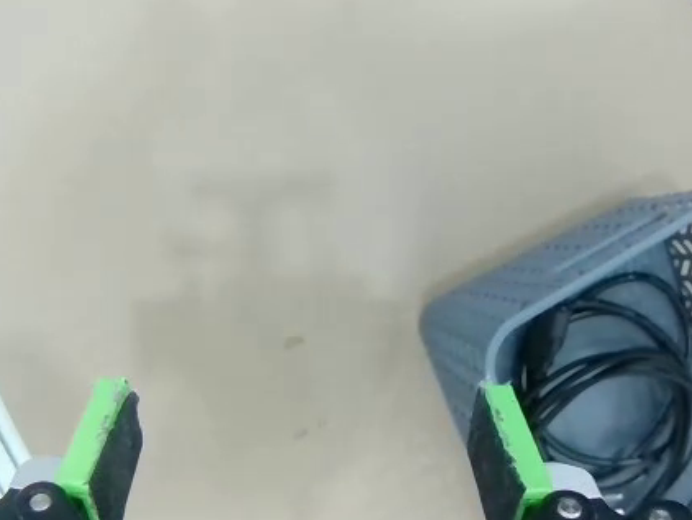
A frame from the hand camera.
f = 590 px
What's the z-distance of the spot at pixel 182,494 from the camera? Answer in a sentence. The spot at pixel 182,494 sits 13.9 inches from the camera.
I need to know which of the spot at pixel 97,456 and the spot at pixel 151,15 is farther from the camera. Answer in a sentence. Of the spot at pixel 97,456 and the spot at pixel 151,15, the more remote from the camera is the spot at pixel 151,15.
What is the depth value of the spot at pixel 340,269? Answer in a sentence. Seen from the camera, the spot at pixel 340,269 lies at a depth of 14.3 inches.
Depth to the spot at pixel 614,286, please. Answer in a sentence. In this image, the depth of the spot at pixel 614,286 is roughly 15.5 inches.
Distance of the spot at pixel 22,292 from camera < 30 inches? yes
